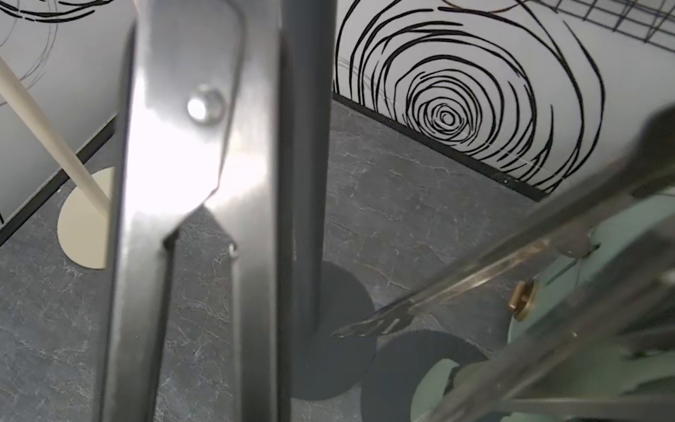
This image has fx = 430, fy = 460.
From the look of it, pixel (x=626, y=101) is 460 millimeters from the camera.
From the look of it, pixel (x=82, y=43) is 543 millimeters from the camera.
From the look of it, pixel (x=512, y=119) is 535 millimeters from the camera.
